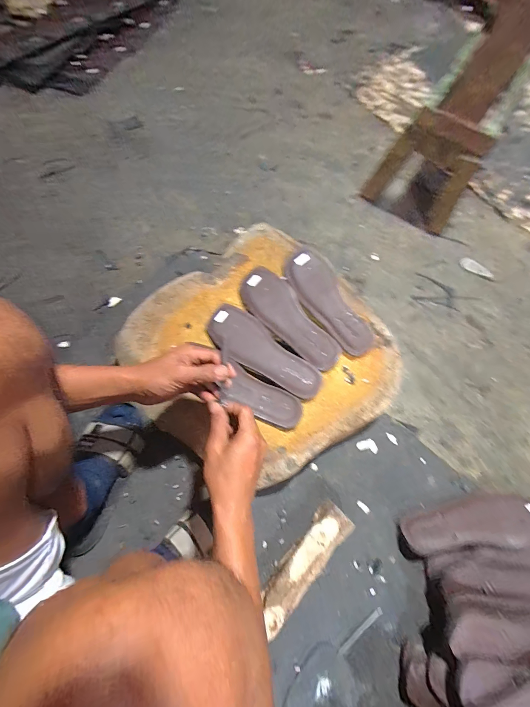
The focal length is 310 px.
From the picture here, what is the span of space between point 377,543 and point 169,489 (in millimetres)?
390

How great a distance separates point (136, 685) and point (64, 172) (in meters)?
1.039

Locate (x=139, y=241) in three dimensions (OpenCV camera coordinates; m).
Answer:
(-0.312, -0.278, 0.760)

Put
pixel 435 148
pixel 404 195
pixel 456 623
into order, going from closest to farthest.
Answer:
pixel 456 623
pixel 435 148
pixel 404 195

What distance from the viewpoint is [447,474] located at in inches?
23.27

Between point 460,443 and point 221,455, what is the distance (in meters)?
0.516

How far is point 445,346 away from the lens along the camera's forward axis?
2.309ft

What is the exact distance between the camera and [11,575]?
0.302 meters

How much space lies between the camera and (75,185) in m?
0.791

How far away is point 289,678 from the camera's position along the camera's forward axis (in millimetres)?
474

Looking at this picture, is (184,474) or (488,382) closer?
(184,474)

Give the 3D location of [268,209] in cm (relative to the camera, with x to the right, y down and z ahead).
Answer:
(1.0, -38.5, 81.6)

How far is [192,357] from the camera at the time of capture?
0.420m

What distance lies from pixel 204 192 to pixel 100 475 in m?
0.742

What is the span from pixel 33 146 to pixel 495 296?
4.232 feet

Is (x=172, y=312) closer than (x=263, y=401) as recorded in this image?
No

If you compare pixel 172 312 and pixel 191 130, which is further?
pixel 191 130

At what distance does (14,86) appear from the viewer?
0.894m

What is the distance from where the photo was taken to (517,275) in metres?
0.773

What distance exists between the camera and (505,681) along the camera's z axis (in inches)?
16.51

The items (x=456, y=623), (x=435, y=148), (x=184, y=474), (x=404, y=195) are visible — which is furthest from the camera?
(x=404, y=195)

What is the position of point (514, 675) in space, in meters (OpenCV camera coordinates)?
(0.343, 0.443, 0.420)

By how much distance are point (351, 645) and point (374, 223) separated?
0.893 m
